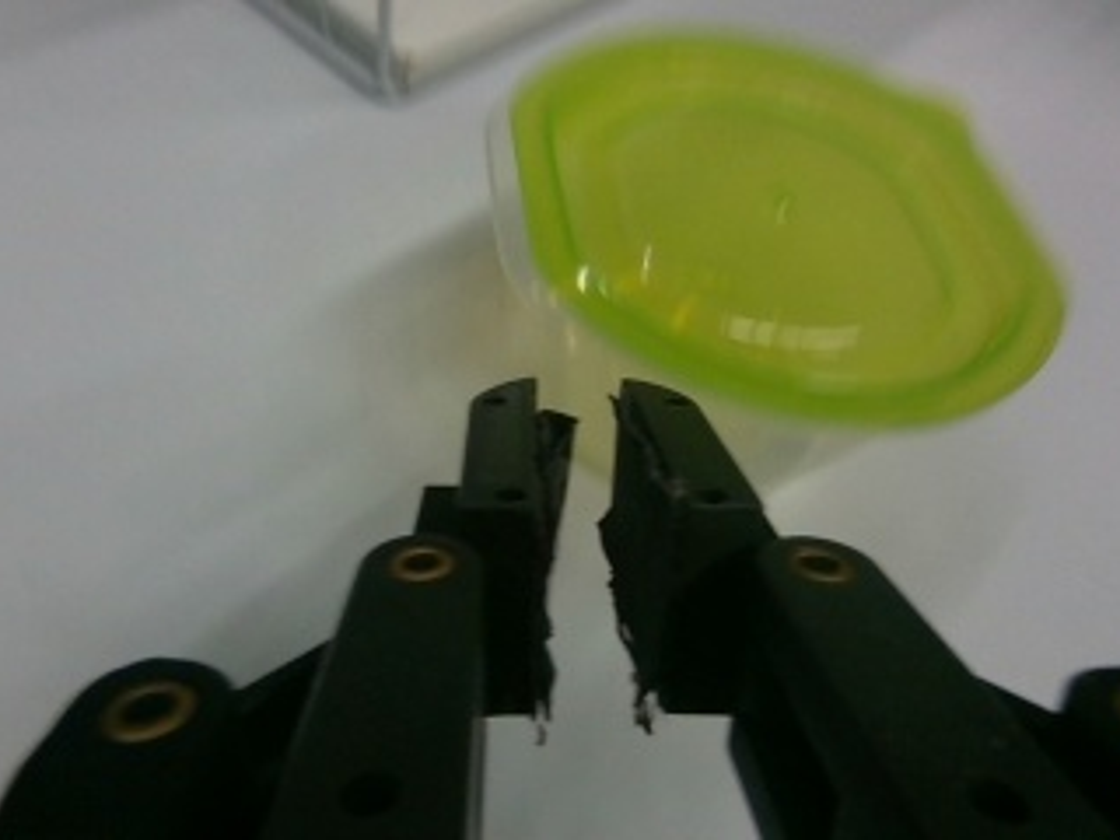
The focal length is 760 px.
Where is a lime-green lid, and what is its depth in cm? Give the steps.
Location: (778, 236)
Opposite edges: (512, 138), (1059, 321)
Apparent size = sqrt((1059 - 512)^2 + (321 - 138)^2) = 577 px
Actual size ≈ 10.4 cm
Depth = focal length * actual size / apparent size = 760 * 10.4 / 577 = 13.7 cm
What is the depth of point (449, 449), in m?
0.175
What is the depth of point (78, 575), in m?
0.148
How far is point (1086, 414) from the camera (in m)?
0.209
